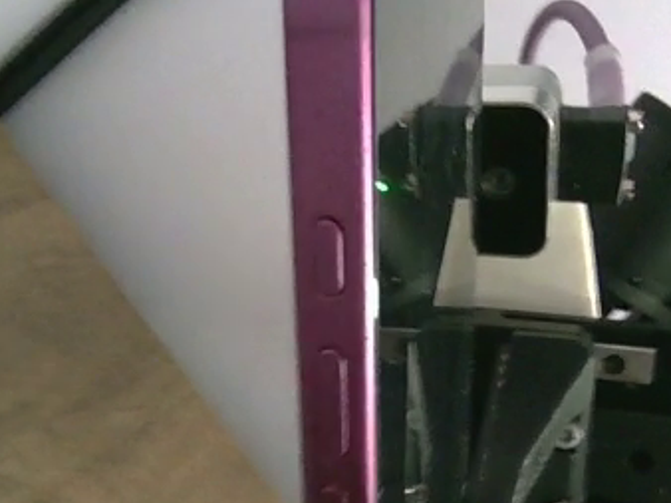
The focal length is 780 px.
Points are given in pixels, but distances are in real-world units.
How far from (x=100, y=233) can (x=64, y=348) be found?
0.686 feet

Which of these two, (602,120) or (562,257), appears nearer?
(602,120)

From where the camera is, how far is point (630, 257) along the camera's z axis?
256mm

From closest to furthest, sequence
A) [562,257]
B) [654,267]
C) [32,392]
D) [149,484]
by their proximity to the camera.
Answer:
[562,257] → [654,267] → [32,392] → [149,484]

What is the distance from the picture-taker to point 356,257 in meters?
0.068

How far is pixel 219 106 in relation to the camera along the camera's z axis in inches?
29.43

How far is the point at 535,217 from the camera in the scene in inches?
7.38

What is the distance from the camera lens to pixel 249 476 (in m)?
0.705

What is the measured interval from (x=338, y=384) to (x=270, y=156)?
685mm

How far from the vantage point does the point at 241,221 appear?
29.87 inches

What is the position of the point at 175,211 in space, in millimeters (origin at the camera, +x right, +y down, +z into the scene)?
(-155, -37, 769)

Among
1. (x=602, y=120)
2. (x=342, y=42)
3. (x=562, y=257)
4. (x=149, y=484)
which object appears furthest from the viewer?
(x=149, y=484)

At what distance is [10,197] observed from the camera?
2.198 ft

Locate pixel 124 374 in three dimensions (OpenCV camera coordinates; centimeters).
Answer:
(-17.5, 10.3, 64.2)

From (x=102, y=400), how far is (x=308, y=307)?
1.866ft

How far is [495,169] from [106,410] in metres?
0.483

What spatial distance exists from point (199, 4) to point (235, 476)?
429 millimetres

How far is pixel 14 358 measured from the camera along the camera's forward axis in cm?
54.5

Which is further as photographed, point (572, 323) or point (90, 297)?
point (90, 297)

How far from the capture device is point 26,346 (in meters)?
0.565

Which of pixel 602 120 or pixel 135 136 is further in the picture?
pixel 135 136

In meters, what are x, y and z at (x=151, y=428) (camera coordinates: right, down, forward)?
(-0.150, 0.144, 0.627)

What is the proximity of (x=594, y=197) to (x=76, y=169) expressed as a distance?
0.675 meters
